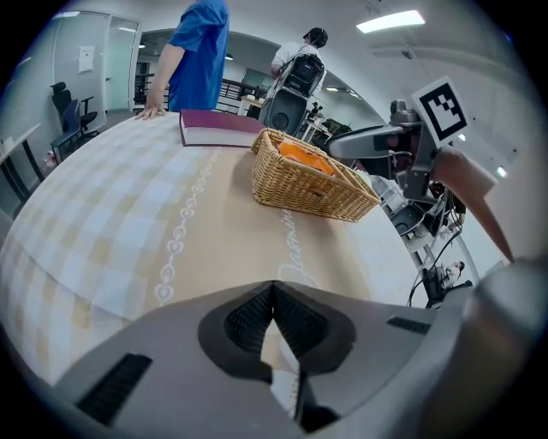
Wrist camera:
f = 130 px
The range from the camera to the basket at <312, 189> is 0.215 metres.
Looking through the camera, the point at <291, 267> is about 0.170 metres away.
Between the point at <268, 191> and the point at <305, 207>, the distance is 0.083 metres.
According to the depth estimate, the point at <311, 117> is 2.989 metres from the camera.
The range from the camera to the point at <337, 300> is 0.067 metres.
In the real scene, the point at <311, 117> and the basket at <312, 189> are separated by 4.042 metres, point to point.
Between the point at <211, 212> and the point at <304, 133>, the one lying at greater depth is the point at <304, 133>.
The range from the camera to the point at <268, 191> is 0.208 metres.
